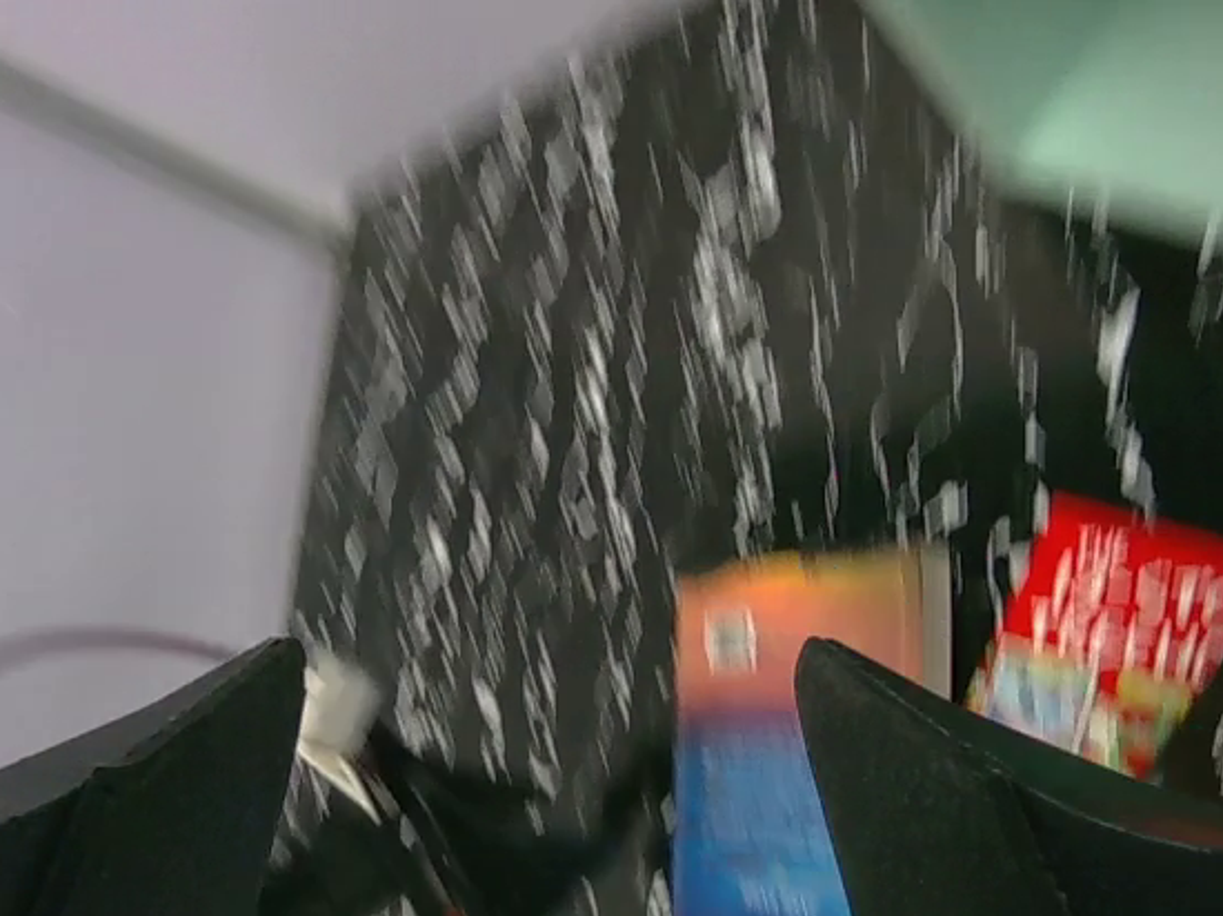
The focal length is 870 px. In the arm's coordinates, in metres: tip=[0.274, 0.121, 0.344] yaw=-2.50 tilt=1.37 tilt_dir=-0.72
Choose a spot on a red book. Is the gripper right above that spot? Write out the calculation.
Red book: pixel (1124, 616)
Spot straight below the gripper: (1097, 804)
Offset right in the image ≈ 0.031 m
Offset up in the image ≈ 0.069 m
Image right, in the arm's axes = (cos(yaw), sin(yaw)) = (cos(-2.50), sin(-2.50)) = (-0.801, -0.598)
Image up, in the arm's axes = (-sin(yaw), cos(yaw)) = (0.598, -0.801)
Move = offset right × image right + offset up × image up = 0.031 × (-0.801, -0.598) + 0.069 × (0.598, -0.801) = (0.016, -0.074) m
New position = tip + move = (0.274, 0.121) + (0.016, -0.074) = (0.290, 0.047) m
Length of the move = √(0.016² + (-0.074)²) = 0.076 m
Lined up (within 0.02 m)? 0.076 ≥ 0.02, so no
